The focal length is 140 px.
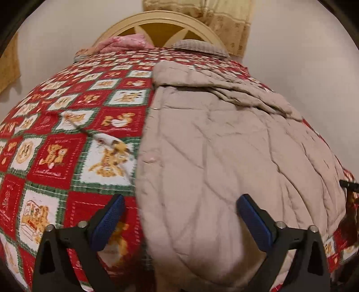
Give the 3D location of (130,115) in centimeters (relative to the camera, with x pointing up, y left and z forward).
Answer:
(6.0, 8.0, 19.6)

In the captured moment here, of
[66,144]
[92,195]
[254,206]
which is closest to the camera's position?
[254,206]

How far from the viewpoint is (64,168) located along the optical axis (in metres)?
0.113

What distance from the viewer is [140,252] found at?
3.16 inches

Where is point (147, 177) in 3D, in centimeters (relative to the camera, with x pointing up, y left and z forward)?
(-1.9, 2.9, 11.3)

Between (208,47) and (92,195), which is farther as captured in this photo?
(208,47)

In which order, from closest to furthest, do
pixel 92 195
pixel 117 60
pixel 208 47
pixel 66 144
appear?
pixel 92 195 < pixel 66 144 < pixel 117 60 < pixel 208 47

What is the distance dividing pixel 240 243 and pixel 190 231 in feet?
0.132

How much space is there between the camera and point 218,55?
44.43 inches

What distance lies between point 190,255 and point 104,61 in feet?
2.846

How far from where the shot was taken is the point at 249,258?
0.241ft

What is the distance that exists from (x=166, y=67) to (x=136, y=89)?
0.099 metres

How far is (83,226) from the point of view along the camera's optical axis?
0.188 feet

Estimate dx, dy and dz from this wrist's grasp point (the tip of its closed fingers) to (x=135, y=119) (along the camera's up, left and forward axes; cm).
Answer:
(8.5, 6.8, 6.0)

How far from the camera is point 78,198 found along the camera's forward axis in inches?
3.84

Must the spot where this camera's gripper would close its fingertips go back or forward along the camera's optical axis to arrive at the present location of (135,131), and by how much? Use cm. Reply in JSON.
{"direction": "forward", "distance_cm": 4.1}

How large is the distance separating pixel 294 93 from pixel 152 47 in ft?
5.367

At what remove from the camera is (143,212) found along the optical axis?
0.096 m

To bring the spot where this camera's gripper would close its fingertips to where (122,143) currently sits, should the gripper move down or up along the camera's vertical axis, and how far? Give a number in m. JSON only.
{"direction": "up", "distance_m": 0.048}

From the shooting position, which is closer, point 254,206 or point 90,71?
point 254,206

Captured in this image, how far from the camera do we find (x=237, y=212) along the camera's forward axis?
0.099 meters

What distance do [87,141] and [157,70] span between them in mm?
247

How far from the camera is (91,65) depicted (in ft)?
1.615

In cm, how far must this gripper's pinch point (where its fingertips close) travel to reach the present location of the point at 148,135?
7.0

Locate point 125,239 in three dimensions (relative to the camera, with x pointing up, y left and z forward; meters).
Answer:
(-0.064, 0.043, 0.084)

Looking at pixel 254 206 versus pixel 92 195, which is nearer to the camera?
pixel 254 206

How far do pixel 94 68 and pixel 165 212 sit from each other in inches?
26.24
